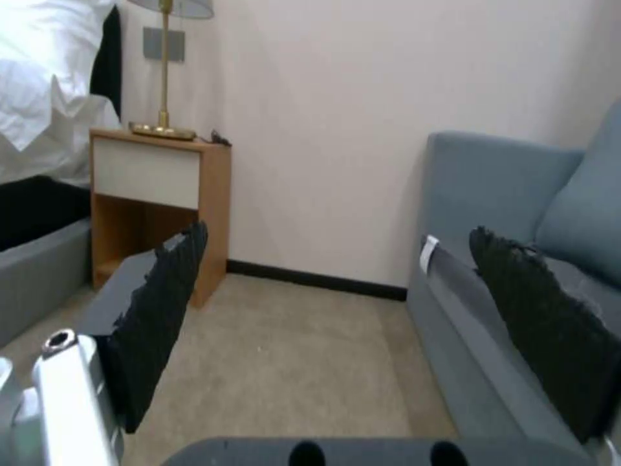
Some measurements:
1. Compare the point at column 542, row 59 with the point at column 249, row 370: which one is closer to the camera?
The point at column 249, row 370 is nearer.
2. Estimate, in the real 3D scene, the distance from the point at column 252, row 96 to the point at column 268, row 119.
The distance is about 0.10 metres.
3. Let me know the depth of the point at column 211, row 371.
Roughly 0.86 metres.
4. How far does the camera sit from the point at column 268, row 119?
I'd say 1.35 metres.
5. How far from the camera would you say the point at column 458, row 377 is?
0.76 metres from the camera.
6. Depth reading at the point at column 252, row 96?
Approximately 1.34 metres.
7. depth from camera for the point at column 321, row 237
Approximately 1.40 metres.
